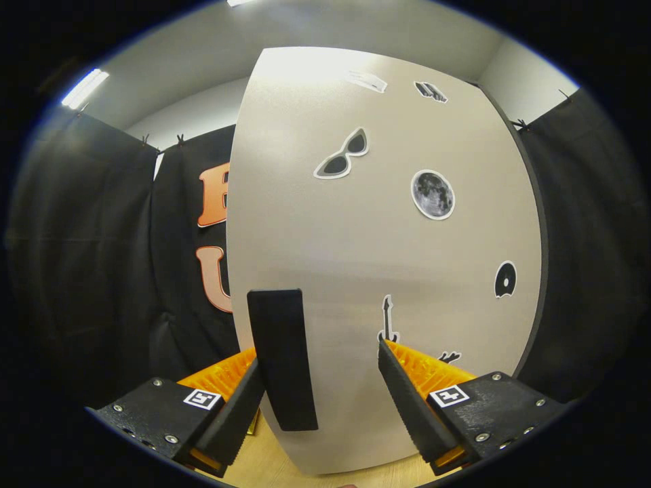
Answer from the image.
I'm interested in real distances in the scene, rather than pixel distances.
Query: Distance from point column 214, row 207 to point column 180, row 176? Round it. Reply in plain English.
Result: Somewhere around 0.33m.
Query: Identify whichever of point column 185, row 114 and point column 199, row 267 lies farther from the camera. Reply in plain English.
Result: It's point column 185, row 114.
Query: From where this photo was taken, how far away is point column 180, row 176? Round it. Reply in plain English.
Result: Roughly 0.86m.
